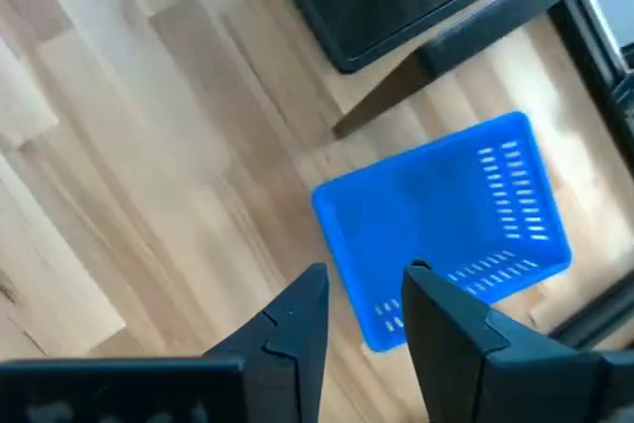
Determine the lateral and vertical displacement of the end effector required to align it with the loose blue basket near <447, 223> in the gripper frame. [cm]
Right: 8.5 cm, then down: 6.3 cm
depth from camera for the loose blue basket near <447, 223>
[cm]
31.4 cm
